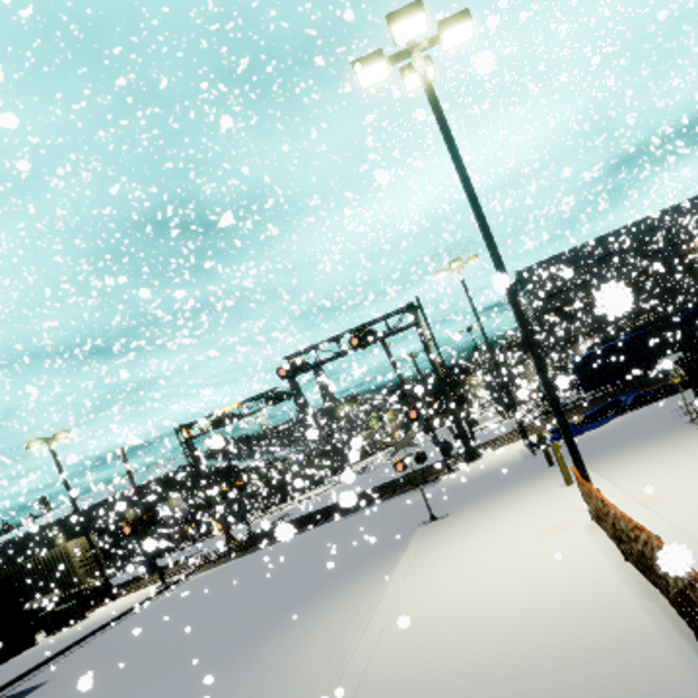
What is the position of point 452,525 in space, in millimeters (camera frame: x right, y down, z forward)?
(2885, 4925, 16413)

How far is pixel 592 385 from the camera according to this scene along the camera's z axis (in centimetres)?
3004

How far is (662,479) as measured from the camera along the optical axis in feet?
41.1

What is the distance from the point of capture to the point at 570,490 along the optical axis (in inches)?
571

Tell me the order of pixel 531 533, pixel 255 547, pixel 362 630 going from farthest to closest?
pixel 255 547 > pixel 531 533 > pixel 362 630

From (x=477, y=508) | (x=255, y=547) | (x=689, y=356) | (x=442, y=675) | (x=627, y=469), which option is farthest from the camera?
(x=255, y=547)

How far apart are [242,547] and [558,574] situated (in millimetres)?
31199

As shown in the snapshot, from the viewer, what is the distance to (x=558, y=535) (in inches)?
435

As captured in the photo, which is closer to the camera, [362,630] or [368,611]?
[362,630]

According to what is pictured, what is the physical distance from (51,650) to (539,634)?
24.9m

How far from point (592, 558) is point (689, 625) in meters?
3.34

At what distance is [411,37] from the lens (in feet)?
40.4

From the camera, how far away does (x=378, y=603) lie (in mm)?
12432

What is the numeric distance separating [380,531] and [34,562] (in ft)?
81.9

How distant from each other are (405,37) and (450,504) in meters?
17.7

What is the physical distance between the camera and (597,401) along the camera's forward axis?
35581mm

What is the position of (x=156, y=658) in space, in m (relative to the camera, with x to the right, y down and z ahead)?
(-5.11, 8.45, 16.79)

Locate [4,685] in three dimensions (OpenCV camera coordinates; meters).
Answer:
(-11.55, 11.60, 21.73)

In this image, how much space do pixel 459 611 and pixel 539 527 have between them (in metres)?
3.78

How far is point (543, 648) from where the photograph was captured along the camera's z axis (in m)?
6.66

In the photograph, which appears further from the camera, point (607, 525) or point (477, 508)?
point (477, 508)

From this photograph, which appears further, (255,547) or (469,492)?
(255,547)

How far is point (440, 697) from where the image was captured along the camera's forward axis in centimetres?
659
